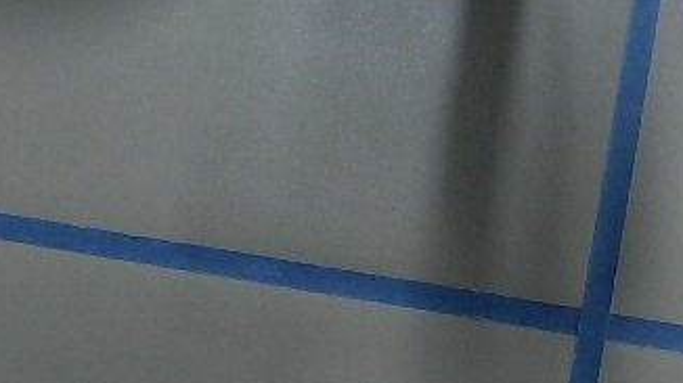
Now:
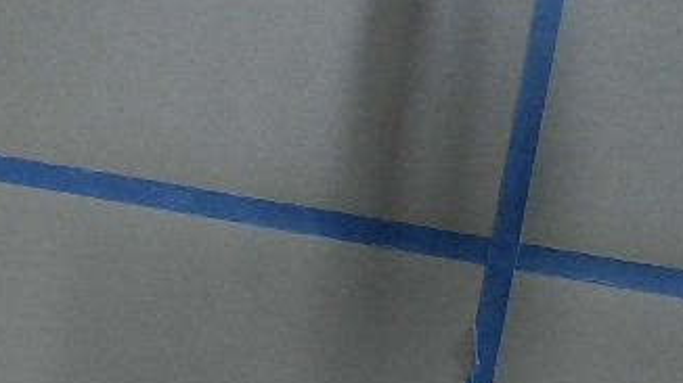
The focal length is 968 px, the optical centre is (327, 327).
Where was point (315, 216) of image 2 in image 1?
[407, 288]
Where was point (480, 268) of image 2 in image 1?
[572, 339]
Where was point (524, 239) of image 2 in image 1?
[615, 310]
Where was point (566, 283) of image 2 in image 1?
[656, 353]
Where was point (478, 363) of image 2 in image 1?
out of view
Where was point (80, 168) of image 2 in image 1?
[163, 240]
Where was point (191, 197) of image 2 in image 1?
[279, 270]
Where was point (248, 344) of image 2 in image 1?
out of view
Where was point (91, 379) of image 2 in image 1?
out of view
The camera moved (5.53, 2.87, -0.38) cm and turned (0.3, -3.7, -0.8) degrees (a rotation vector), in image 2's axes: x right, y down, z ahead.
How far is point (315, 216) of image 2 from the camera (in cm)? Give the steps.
In image 1: (407, 288)
Lens distortion: small
With the camera's turn undone = (407, 288) rotated by (-0.3, 3.7, 0.8) degrees = (471, 294)
Parallax in x = 471 - 315 = 156 px
Pixels from centre = 471 - 327 = 144 px
Depth = (focal length * move right - pixels from centre * move ahead) / parallax = (968 * 5.53 - 144 * (-0.38)) / 156 = (5353.04 - (-54.72)) / 156 = 5407.76 / 156 = 34.7 cm
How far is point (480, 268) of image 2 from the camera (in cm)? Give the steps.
In image 1: (572, 339)
Lens distortion: small
With the camera's turn undone = (572, 339) rotated by (-0.3, 3.7, 0.8) degrees = (640, 348)
Parallax in x = 640 - 480 = 160 px
Pixels from centre = 640 - 327 = 313 px
Depth = (focal length * move right - pixels from centre * move ahead) / parallax = (968 * 5.53 - 313 * (-0.38)) / 160 = (5353.04 - (-118.94)) / 160 = 5471.98 / 160 = 34.2 cm
